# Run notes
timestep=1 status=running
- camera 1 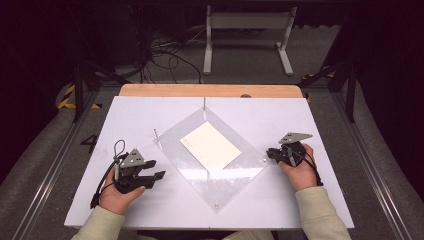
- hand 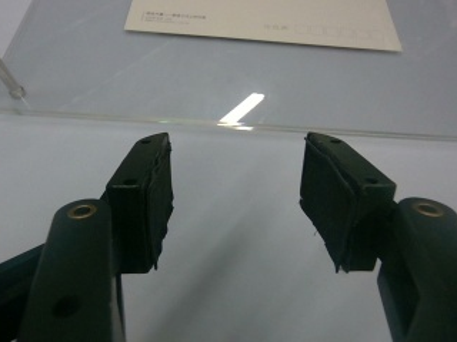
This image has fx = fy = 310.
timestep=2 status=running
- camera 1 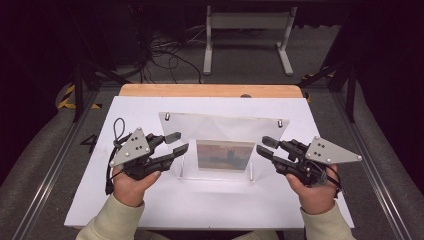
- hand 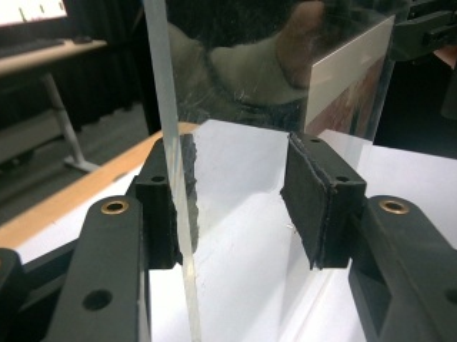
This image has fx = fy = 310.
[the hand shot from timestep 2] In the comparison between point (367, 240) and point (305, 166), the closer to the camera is point (367, 240).
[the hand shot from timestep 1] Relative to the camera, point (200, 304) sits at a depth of 13 centimeters.
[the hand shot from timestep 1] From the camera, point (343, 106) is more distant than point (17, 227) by 5 centimeters.
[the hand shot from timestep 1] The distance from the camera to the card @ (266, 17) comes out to 22 centimeters.
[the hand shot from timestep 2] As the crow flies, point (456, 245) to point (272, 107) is 35 centimeters.
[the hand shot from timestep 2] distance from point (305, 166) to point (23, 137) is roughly 189 centimeters
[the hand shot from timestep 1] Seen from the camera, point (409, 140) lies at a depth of 18 centimeters.
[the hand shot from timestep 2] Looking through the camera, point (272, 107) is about 12 centimeters away.
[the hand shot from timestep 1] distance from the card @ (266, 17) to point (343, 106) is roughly 9 centimeters
